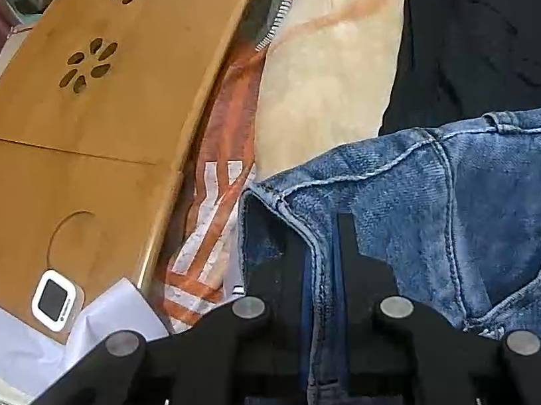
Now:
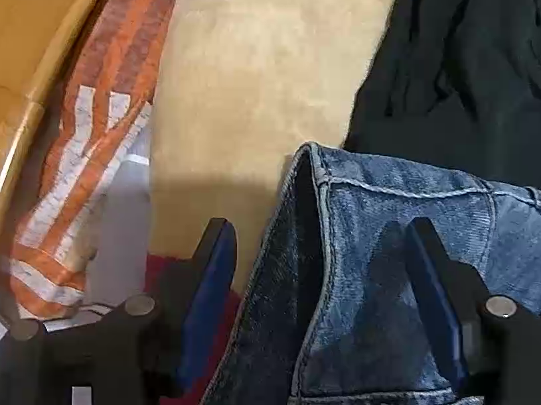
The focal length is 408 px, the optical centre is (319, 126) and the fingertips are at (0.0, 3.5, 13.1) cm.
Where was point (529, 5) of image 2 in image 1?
[498, 22]
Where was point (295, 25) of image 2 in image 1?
[334, 85]
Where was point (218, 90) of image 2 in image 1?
[291, 136]
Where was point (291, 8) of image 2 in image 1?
[330, 76]
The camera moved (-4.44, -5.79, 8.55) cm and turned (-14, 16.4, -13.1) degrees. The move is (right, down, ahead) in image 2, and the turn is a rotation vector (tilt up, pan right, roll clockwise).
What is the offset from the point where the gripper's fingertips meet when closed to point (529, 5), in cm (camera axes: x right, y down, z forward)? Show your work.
Match in image 1: (498, 22)
Lens distortion: large, but it has little effect on this depth
Without the rotation = (498, 22) rotated by (14, -16.4, 13.1) degrees = (410, -46)
Disparity in x = 410 - 529 = -119 px
Pixels from centre = 410 - 319 = 91 px
Depth = (focal length · move right - pixels from centre · move ahead) / disparity = (408 · (-4.44) - 91 · 8.55) / (-119) = (-1811.52 - 778.05) / (-119) = -2589.57 / (-119) = 21.8 cm
Right of the camera ≈ 12.8 cm
Down from the camera ≈ -7.4 cm
Offset = (right, down, depth) - fingertips = (12.8, -7.4, 21.8) - (0.0, 3.5, 13.1) = (12.8, -10.9, 8.7) cm
Would the fingertips close on that exact spot? no
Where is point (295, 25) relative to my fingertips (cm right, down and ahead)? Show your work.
Match in image 1: (334, 85)
Lens distortion: small
Without the rotation = (334, 85) rotated by (14, -16.4, 13.1) degrees = (235, -32)
Disparity in x = 235 - 295 = -60 px
Pixels from centre = 235 - 319 = -84 px
Depth = (focal length · move right - pixels from centre · move ahead) / disparity = (408 · (-4.44) - (-84) · 8.55) / (-60) = (-1811.52 - (-718.2)) / (-60) = -1093.32 / (-60) = 18.2 cm
Right of the camera = (x - centre x) · depth / focal length = (295 - 319) · 18.2 / 408 = -1.1 cm
Down from the camera = (y - centre y) · depth / focal length = (25 - 126) · 18.2 / 408 = -4.5 cm
Offset = (right, down, depth) - fingertips = (-1.1, -4.5, 18.2) - (0.0, 3.5, 13.1) = (-1.1, -8.0, 5.1) cm
Would the fingertips close on that exact spot? no
